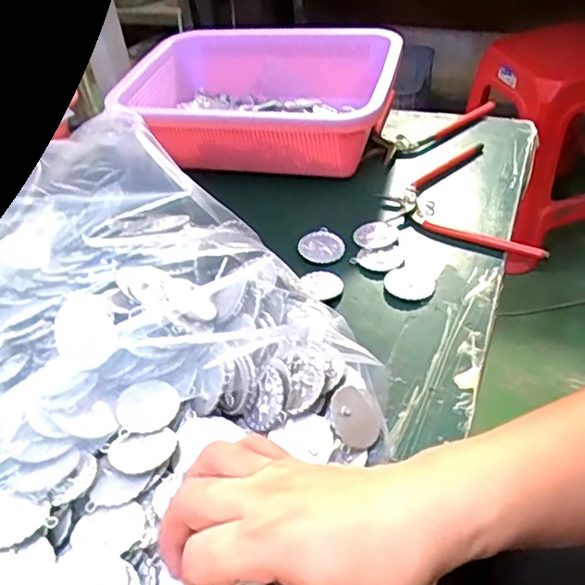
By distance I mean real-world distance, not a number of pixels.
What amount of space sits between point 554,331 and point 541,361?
12.8 centimetres

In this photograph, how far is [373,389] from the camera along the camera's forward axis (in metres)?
0.35

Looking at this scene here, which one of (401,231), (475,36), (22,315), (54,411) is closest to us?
(54,411)

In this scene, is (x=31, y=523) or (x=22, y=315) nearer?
(x=31, y=523)

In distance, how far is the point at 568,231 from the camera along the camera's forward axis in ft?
4.87

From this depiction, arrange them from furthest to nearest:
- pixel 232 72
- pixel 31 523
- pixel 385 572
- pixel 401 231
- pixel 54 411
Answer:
pixel 232 72 → pixel 401 231 → pixel 54 411 → pixel 31 523 → pixel 385 572

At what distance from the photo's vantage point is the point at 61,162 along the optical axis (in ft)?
1.83

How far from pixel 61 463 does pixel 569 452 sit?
0.26 metres

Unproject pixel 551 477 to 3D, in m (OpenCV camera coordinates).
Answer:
(0.110, 0.079, 0.253)

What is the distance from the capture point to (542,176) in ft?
4.46

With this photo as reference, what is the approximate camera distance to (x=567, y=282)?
149.4 cm

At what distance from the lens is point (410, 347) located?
0.41m

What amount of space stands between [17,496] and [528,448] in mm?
259

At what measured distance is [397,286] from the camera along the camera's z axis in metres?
0.45

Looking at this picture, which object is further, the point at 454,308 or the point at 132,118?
the point at 132,118

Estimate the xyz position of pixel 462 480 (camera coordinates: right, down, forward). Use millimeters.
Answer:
(73, 81, 254)

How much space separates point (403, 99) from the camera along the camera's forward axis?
1591 millimetres

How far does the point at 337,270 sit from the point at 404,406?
5.35 inches

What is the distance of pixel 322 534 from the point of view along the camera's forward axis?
0.23 m

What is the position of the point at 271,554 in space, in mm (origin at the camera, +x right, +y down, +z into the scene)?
(-8, 103, 233)

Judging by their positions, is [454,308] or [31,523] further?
[454,308]

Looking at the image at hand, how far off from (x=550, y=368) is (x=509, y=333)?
0.379ft

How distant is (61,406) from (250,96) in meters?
0.42
